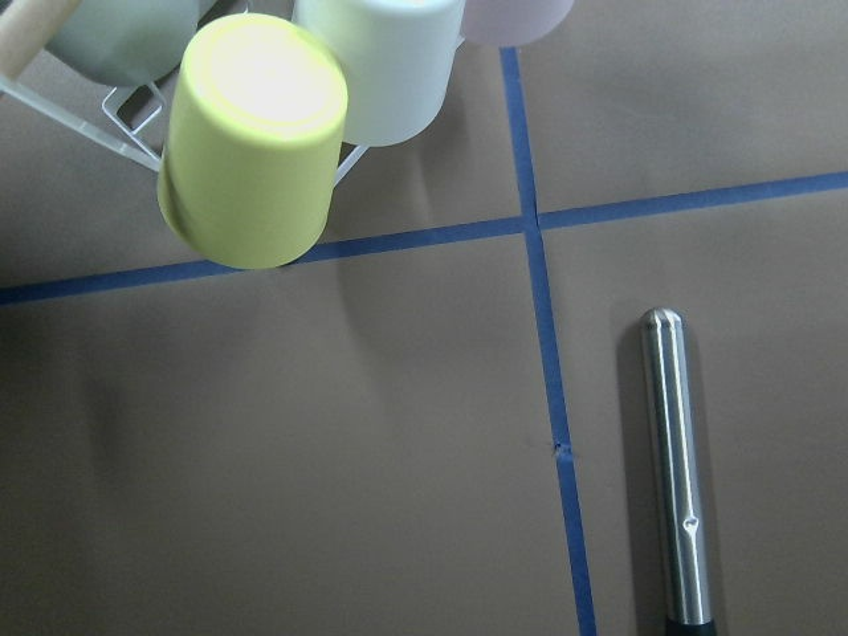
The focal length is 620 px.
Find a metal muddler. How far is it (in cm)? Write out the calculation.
Pixel: (664, 345)
Edges: (657, 474), (695, 471)
Size in the image = √((695 − 657)² + (474 − 471)²) = 38 px
Physical size ≈ 2.0 cm
Distance = focal length × physical size / size in the image = 620 × 2.0 / 38 = 32.6 cm
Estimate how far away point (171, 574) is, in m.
0.364
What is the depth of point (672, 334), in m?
0.339
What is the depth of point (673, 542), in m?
0.340
